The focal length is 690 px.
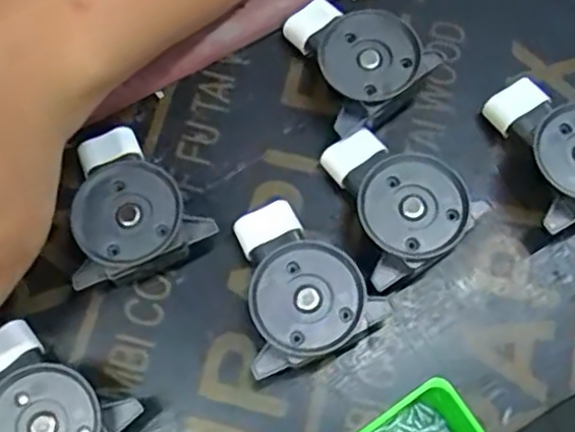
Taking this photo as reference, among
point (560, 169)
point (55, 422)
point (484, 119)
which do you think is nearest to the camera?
point (55, 422)

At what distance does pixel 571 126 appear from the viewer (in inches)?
10.93

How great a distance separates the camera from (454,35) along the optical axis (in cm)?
32.4

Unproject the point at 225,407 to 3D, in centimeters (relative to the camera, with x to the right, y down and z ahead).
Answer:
(-2.5, 7.6, 27.3)

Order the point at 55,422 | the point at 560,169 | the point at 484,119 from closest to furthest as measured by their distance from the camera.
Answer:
the point at 55,422 < the point at 560,169 < the point at 484,119

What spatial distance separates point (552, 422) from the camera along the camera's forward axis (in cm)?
27.0

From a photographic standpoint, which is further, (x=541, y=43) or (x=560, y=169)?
(x=541, y=43)

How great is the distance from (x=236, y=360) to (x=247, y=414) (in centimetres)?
2.1

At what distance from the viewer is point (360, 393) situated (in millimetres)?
271

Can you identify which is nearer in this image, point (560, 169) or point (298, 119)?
point (560, 169)

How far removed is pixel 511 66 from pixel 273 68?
4.35 inches

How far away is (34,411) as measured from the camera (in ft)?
0.810

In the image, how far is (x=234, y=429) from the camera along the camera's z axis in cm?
27.1

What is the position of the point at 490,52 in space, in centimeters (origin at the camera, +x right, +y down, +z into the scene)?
(9.5, -7.6, 32.2)

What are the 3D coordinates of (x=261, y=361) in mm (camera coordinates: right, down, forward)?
(-10, 54, 258)

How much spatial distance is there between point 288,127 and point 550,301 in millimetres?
133

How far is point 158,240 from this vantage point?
264mm

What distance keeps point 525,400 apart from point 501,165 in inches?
3.98

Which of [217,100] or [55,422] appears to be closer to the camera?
[55,422]

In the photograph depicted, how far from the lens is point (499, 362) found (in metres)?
0.278

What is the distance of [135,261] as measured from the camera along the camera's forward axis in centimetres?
26.1

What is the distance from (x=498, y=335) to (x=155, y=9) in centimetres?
19.7
